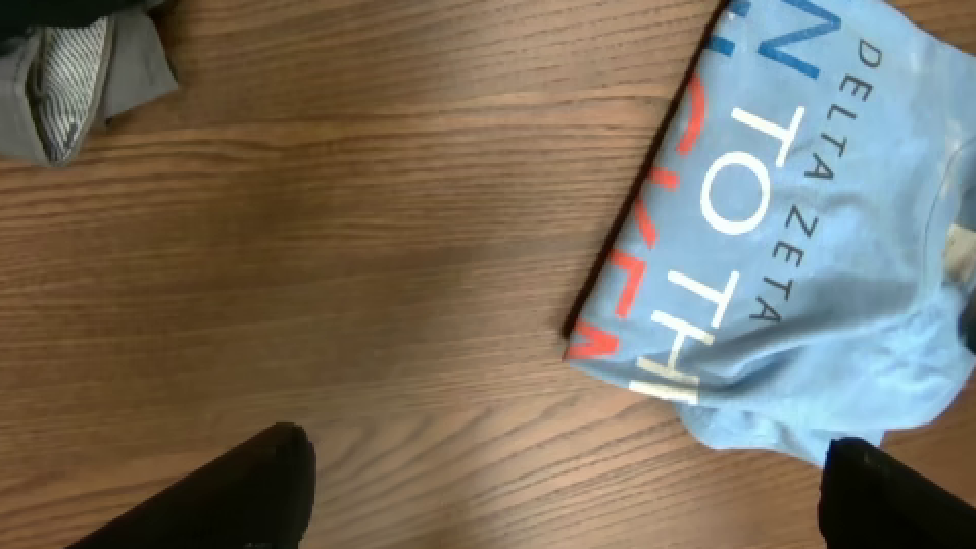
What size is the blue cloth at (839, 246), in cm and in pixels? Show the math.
Physical span ≈ 24.4 cm
Opposite edges: (746, 446), (936, 39)
Apparent span = √((936 − 746)² + (446 − 39)²) = 449 px
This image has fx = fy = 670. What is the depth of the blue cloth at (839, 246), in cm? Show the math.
Distance from the camera = focal length × physical span / apparent span = 670 × 24.4 / 449 = 36.4 cm
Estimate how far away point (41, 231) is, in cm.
30.2
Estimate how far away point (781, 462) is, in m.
0.401
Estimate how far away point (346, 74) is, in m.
0.310
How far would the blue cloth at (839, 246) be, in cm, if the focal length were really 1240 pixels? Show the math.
Distance from the camera = focal length × physical span / apparent span = 1240 × 24.4 / 449 = 67.4 cm
